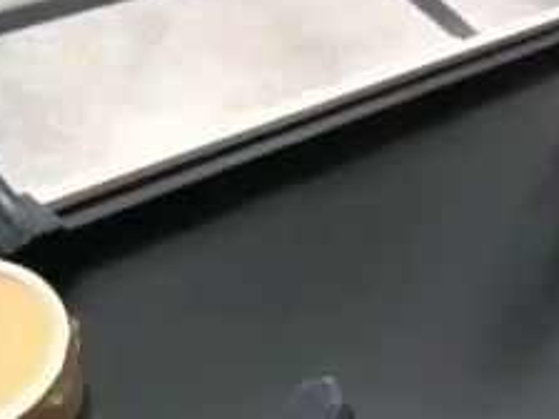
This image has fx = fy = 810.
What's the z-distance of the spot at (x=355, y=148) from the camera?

The spot at (x=355, y=148) sits about 0.445 m away.

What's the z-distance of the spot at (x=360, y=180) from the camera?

The spot at (x=360, y=180) sits about 0.429 m away.

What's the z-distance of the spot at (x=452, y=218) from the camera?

The spot at (x=452, y=218) sits about 0.413 m away.

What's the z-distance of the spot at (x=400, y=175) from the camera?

The spot at (x=400, y=175) sits about 0.433 m away.

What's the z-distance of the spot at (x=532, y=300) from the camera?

The spot at (x=532, y=300) sits about 0.378 m away.

